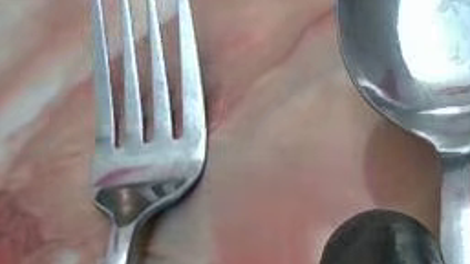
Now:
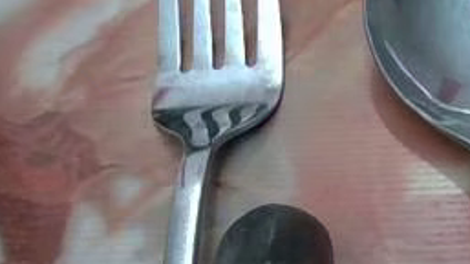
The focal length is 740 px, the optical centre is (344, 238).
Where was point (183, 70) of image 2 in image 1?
[117, 146]
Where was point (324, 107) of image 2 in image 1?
[242, 175]
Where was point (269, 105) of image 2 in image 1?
[192, 176]
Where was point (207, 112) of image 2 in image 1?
[134, 188]
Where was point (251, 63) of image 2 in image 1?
[177, 136]
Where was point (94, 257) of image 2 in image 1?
out of view
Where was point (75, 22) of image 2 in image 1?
[23, 101]
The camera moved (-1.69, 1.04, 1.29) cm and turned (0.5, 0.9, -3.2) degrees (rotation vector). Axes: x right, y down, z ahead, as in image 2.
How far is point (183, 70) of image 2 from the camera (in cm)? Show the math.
Match in image 1: (117, 146)
Lens distortion: small
With the camera's turn undone = (117, 146) rotated by (-0.5, -0.9, 3.2) degrees = (110, 139)
Disparity in x = 110 - 183 = -73 px
Pixels from centre = 110 - 344 = -234 px
Depth = (focal length * move right - pixels from centre * move ahead) / disparity = (740 * (-1.69) - (-234) * 1.29) / (-73) = (-1250.6 - (-301.86)) / (-73) = -948.74 / (-73) = 13.0 cm
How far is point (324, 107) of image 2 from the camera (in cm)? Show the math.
Match in image 1: (242, 175)
Lens distortion: small
With the camera's turn undone = (242, 175) rotated by (-0.5, -0.9, 3.2) degrees = (234, 175)
Disparity in x = 234 - 324 = -90 px
Pixels from centre = 234 - 344 = -110 px
Depth = (focal length * move right - pixels from centre * move ahead) / disparity = (740 * (-1.69) - (-110) * 1.29) / (-90) = (-1250.6 - (-141.9)) / (-90) = -1108.7 / (-90) = 12.3 cm
